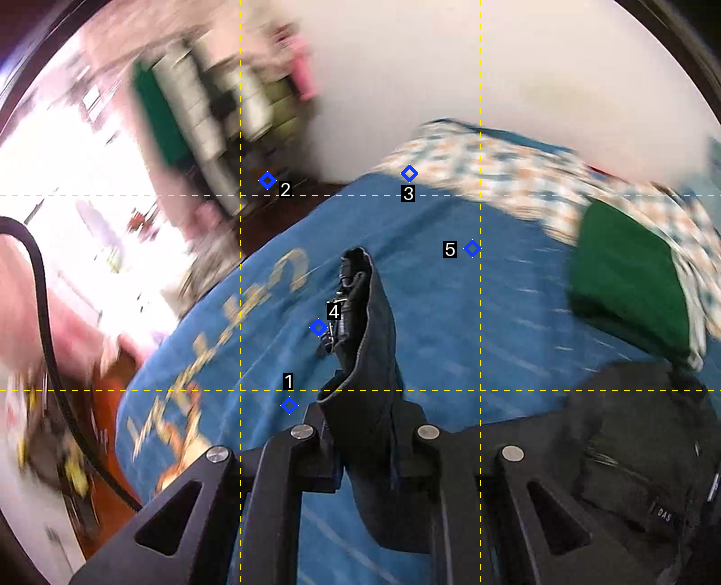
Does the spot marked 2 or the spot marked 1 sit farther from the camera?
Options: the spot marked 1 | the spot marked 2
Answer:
the spot marked 2
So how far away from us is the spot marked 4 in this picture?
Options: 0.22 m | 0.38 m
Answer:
0.38 m
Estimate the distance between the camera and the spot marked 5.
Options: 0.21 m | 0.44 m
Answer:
0.44 m
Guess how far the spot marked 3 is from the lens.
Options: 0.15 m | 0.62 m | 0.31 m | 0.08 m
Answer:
0.62 m
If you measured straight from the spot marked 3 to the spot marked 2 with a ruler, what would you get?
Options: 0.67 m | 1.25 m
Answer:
1.25 m
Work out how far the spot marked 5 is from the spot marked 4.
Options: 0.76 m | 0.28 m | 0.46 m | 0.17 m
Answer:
0.28 m
